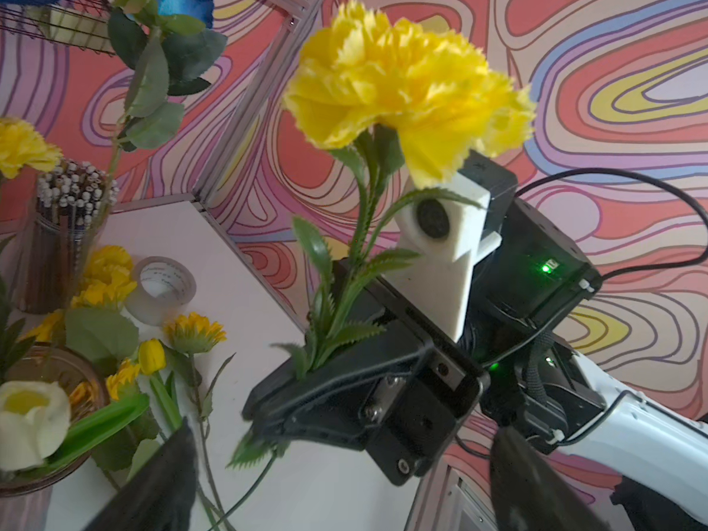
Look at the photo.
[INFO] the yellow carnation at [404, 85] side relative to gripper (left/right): Right
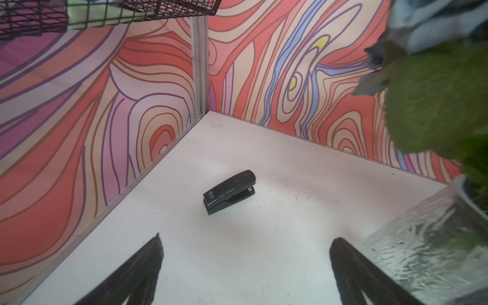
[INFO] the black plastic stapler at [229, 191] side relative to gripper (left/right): Left
